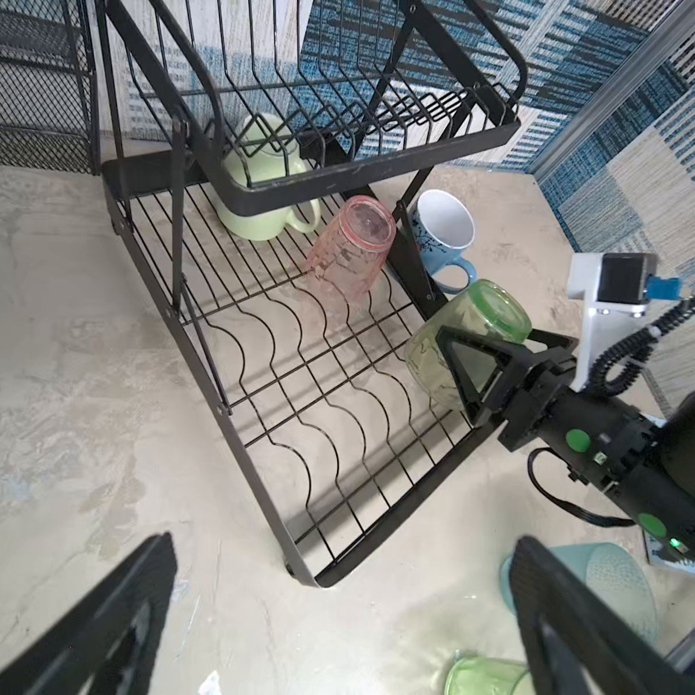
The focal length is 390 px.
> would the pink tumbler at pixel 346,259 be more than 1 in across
Yes
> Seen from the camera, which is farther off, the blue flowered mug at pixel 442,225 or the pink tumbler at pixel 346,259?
The blue flowered mug
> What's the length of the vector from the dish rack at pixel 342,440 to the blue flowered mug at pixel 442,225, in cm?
28.1 cm
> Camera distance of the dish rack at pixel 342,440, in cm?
41.0 cm
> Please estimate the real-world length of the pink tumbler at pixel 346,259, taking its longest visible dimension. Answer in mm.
116 mm
